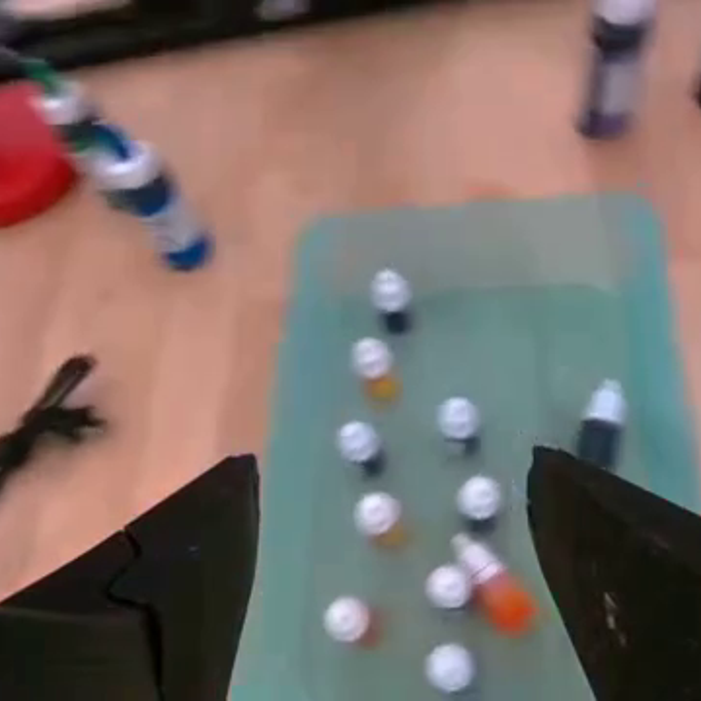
1. As the camera sees it, are both 'the gripper isn't left of the blue-tipped bottle at [608, 106]' and 'the blue-tipped bottle at [608, 106] isn't right of the gripper' true?
No
2. Sweeping your gaze down the frame from its upper edge, which would you notice first, the blue-tipped bottle at [608, 106] or the tiny bottle at [509, 606]?
The blue-tipped bottle
3. If you crop this photo a little at a time from the bottom edge, which of the tiny bottle at [509, 606] or the blue-tipped bottle at [608, 106] gets cut off first?
The tiny bottle
